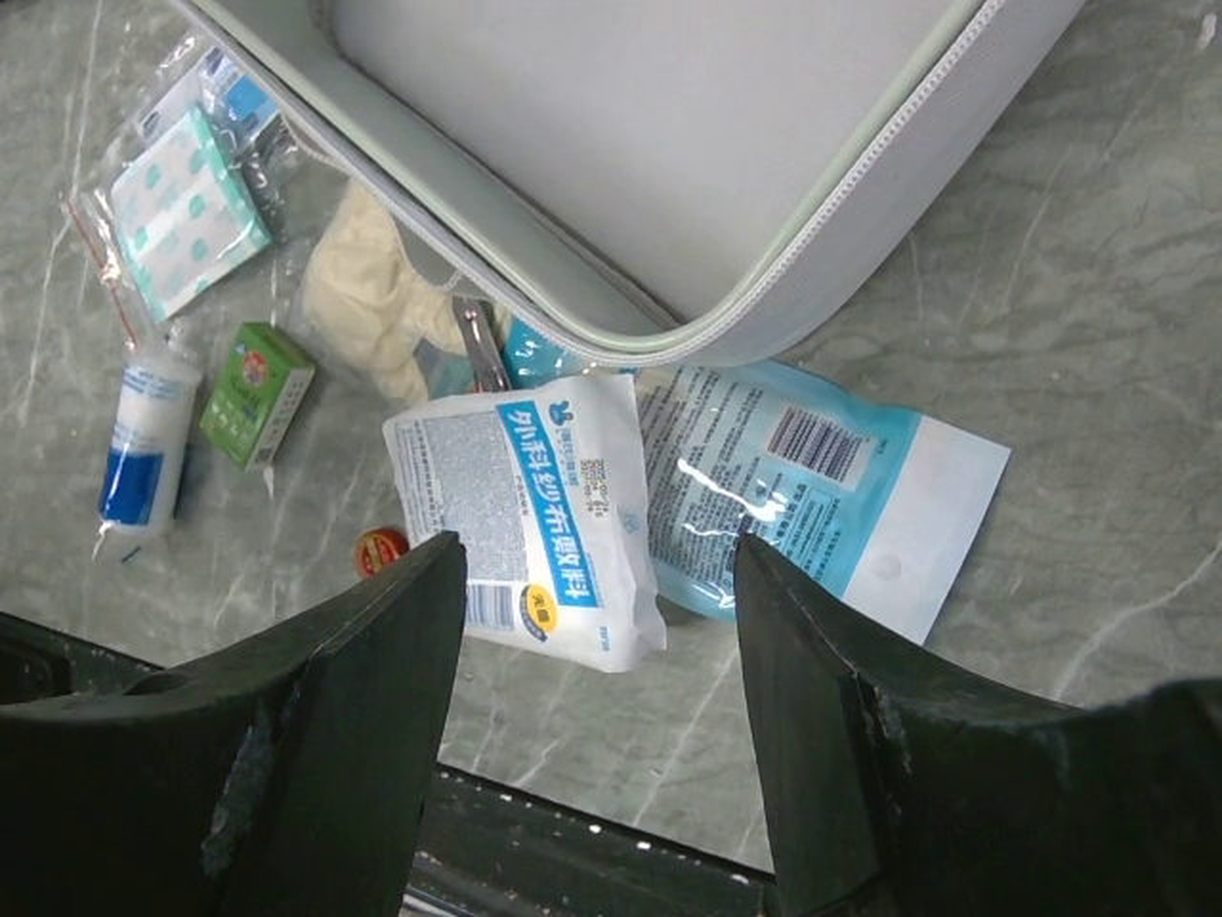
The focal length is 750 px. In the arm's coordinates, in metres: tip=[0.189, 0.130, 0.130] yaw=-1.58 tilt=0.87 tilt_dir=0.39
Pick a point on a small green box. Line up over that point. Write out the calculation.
Small green box: at (270, 371)
Spot straight below the gripper: (748, 485)
Gap right in the image ≈ -0.208 m
Gap up in the image ≈ 0.038 m
Image right, in the arm's axes = (cos(yaw), sin(yaw)) = (cos(-1.58), sin(-1.58)) = (-0.009, -1.000)
Image up, in the arm's axes = (-sin(yaw), cos(yaw)) = (1.000, -0.009)
Move = gap right × image right + gap up × image up = -0.208 × (-0.009, -1.000) + 0.038 × (1.000, -0.009) = (0.040, 0.208) m
Target = tip + move = (0.189, 0.130) + (0.040, 0.208) = (0.229, 0.338) m
Distance to move = √(0.040² + 0.208²) = 0.212 m
Already lined up (within 0.02 m)? 0.212 ≥ 0.02, so no
